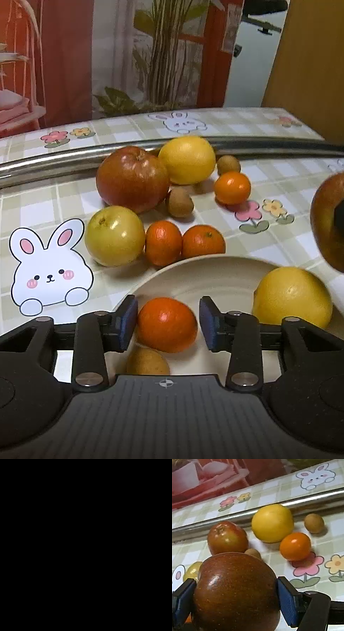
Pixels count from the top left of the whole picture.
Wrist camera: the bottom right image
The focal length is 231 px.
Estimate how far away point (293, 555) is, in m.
0.272
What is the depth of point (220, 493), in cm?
77.0
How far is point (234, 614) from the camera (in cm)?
10.4
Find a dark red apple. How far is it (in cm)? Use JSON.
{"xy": [235, 597], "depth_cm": 10.6}
